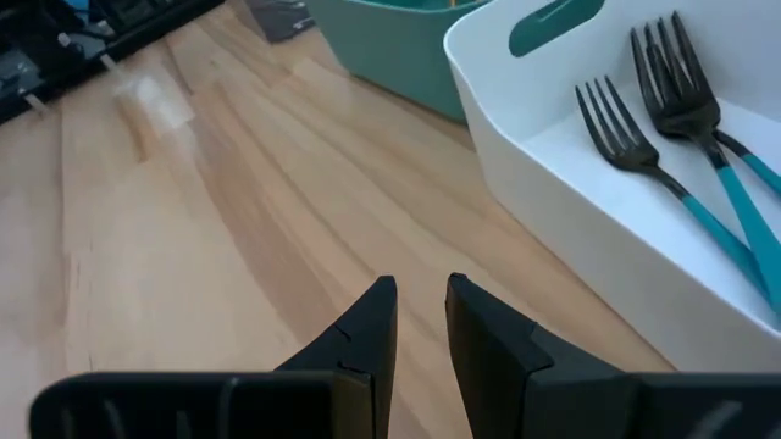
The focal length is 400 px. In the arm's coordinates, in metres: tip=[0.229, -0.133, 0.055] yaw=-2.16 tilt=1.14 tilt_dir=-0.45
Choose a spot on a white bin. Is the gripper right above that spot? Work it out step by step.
White bin: at (603, 214)
Going straight down, the gripper lands at: (460, 378)
Error right in the image ≈ 0.054 m
Error up in the image ≈ 0.022 m
Image right, in the arm's axes = (cos(yaw), sin(yaw)) = (cos(-2.16), sin(-2.16)) = (-0.556, -0.831)
Image up, in the arm's axes = (-sin(yaw), cos(yaw)) = (0.831, -0.556)
Move = error right × image right + error up × image up = 0.054 × (-0.556, -0.831) + 0.022 × (0.831, -0.556) = (-0.012, -0.057) m
Target = tip + move = (0.229, -0.133) + (-0.012, -0.057) = (0.217, -0.190) m
Distance to move = √((-0.012)² + (-0.057)²) = 0.058 m
Lined up (within 0.02 m)? 0.058 ≥ 0.02, so no
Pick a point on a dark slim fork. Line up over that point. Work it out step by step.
Dark slim fork: at (625, 148)
Going straight down, the gripper lands at: (460, 378)
Error right in the image ≈ 0.094 m
Error up in the image ≈ 0.098 m
Image right, in the arm's axes = (cos(yaw), sin(yaw)) = (cos(-2.16), sin(-2.16)) = (-0.556, -0.831)
Image up, in the arm's axes = (-sin(yaw), cos(yaw)) = (0.831, -0.556)
Move = error right × image right + error up × image up = 0.094 × (-0.556, -0.831) + 0.098 × (0.831, -0.556) = (0.029, -0.133) m
Target = tip + move = (0.229, -0.133) + (0.029, -0.133) = (0.258, -0.266) m
Distance to move = √(0.029² + (-0.133)²) = 0.136 m
Lined up before the move (within 0.02 m)? 0.136 ≥ 0.02, so no
